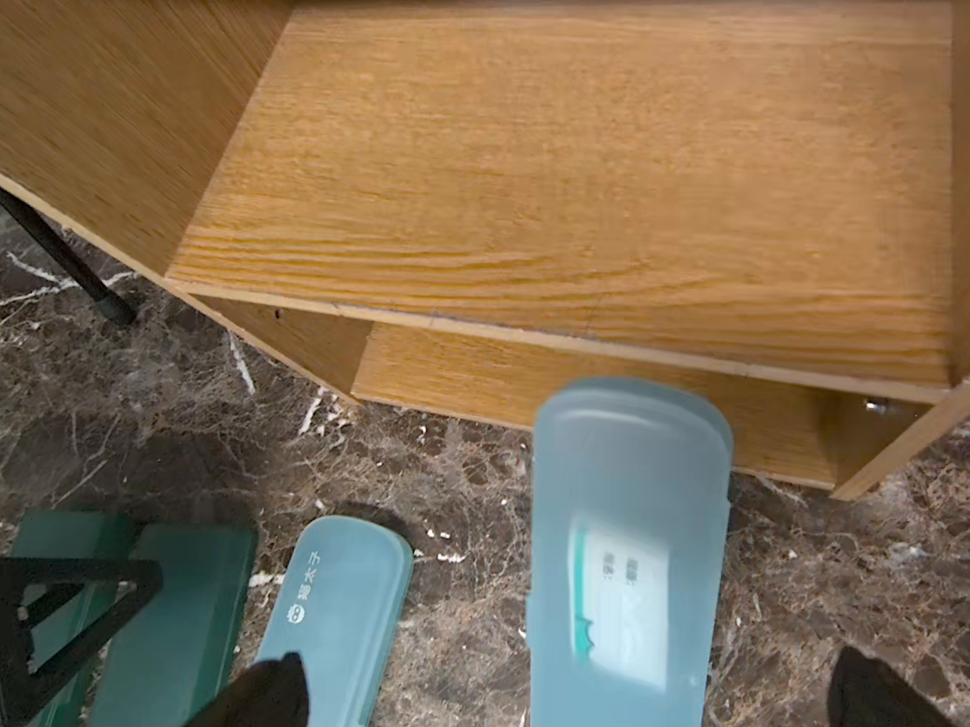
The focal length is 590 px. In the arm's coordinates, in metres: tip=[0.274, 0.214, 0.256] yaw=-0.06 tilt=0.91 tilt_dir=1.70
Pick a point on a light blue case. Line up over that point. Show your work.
Light blue case: at (351, 563)
Going straight down, the gripper lands at: (669, 640)
Error right in the picture ≈ -0.186 m
Error up in the picture ≈ 0.037 m
Picture right, in the arm's axes = (cos(yaw), sin(yaw)) = (cos(-0.06), sin(-0.06)) = (0.998, -0.060)
Picture up, in the arm's axes = (-sin(yaw), cos(yaw)) = (0.060, 0.998)
Move = error right × picture right + error up × picture up = -0.186 × (0.998, -0.060) + 0.037 × (0.060, 0.998) = (-0.183, 0.048) m
New position = tip + move = (0.274, 0.214) + (-0.183, 0.048) = (0.091, 0.262) m
Length of the move = √((-0.183)² + 0.048²) = 0.189 m
Lined up to begin with (within 0.02 m)? 0.189 ≥ 0.02, so no
